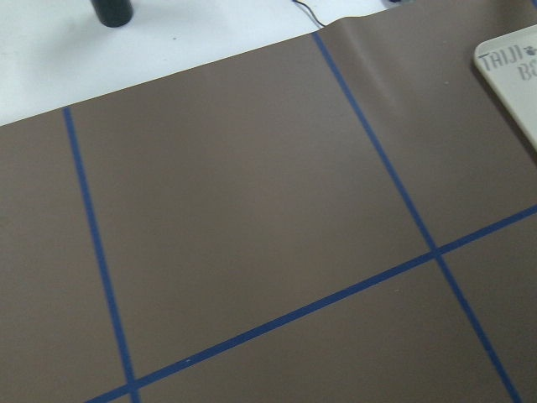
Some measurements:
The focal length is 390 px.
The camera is fifty centimetres above the table.
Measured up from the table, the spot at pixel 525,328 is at zero centimetres.
